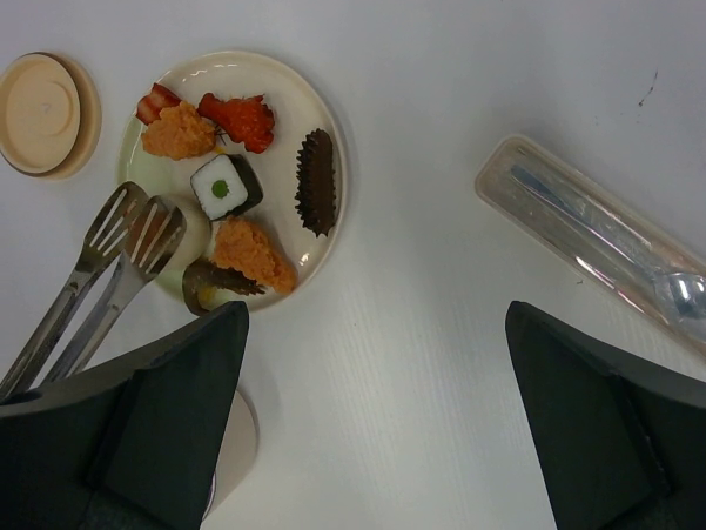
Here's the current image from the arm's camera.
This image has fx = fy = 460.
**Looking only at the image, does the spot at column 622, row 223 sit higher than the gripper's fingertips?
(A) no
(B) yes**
B

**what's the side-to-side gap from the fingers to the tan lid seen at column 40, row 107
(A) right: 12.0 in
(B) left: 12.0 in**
B

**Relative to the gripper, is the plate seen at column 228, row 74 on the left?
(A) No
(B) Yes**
B

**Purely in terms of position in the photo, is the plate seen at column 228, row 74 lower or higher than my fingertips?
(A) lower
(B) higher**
B

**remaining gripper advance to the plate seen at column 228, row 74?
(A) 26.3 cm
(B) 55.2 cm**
A

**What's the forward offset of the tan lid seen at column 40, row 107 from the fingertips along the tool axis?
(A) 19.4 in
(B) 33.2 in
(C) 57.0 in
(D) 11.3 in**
D

